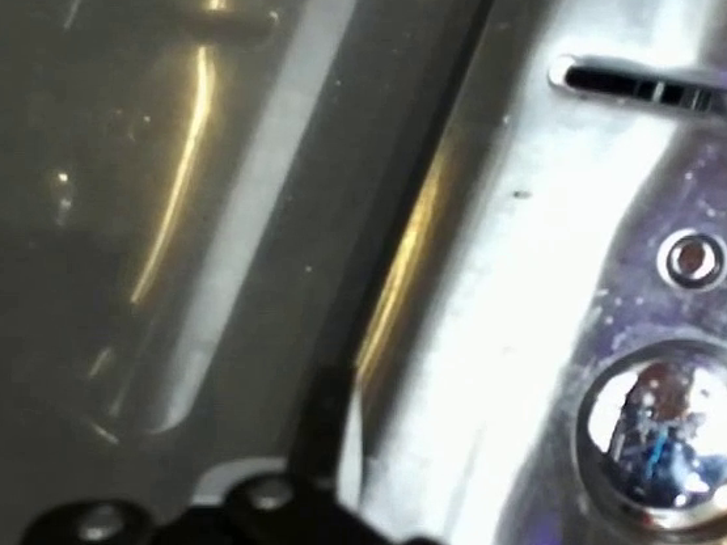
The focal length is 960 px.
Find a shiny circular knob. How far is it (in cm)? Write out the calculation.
Pixel: (685, 431)
Edges: (662, 533), (713, 347)
Apparent span = sqrt((713 - 662)^2 + (533 - 347)^2) = 193 px
Physical span: about 3.6 cm
Depth = focal length * physical span / apparent span = 960 * 3.6 / 193 = 17.9 cm
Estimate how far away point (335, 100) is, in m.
0.233
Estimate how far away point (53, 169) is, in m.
0.181
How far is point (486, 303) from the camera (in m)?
0.212
